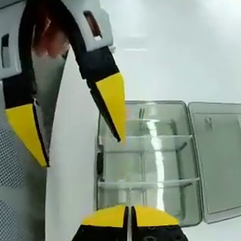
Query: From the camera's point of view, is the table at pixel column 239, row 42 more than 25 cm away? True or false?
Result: true
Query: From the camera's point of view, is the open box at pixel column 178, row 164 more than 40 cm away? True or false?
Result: false
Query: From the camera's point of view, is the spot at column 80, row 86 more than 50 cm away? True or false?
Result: false
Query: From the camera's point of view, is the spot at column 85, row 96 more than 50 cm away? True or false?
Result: false
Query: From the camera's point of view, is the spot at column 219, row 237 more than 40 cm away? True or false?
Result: false
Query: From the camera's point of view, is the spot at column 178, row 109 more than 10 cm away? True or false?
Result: true
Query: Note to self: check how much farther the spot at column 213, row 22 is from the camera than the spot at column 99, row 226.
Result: about 35.3 cm
